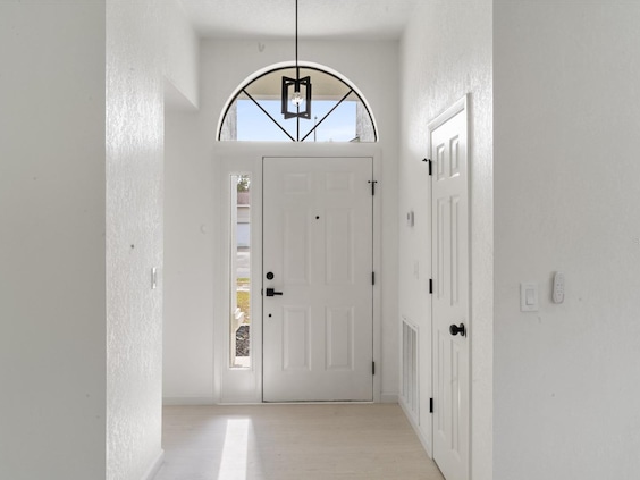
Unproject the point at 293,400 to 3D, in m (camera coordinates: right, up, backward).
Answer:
(-0.22, -1.32, -3.68)

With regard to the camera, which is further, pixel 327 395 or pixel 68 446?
pixel 327 395

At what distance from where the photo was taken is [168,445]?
2.92 m

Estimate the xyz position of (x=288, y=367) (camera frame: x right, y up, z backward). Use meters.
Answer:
(-0.26, -1.05, -3.70)

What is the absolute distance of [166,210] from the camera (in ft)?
11.9

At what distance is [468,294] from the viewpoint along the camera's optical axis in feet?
6.81

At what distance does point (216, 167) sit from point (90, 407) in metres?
2.24

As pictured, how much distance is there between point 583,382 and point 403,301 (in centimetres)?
176

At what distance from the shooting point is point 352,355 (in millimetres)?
3712

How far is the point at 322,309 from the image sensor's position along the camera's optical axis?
371 cm

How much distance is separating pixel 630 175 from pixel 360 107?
2348 millimetres

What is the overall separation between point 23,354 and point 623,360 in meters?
2.45

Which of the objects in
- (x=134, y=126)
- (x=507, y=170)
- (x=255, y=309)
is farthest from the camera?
(x=255, y=309)

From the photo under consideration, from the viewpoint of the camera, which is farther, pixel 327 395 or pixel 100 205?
pixel 327 395

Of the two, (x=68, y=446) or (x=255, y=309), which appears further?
(x=255, y=309)

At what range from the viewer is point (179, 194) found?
363 cm

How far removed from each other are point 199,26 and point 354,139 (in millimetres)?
1496

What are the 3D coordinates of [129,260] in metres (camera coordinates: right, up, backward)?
(-0.92, -0.10, -2.14)

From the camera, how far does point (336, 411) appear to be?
3508 mm

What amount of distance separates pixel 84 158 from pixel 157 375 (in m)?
1.38

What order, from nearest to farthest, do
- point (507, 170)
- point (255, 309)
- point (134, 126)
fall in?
point (507, 170) → point (134, 126) → point (255, 309)

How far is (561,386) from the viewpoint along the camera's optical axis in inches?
71.3

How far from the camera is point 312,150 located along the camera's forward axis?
3.69 m
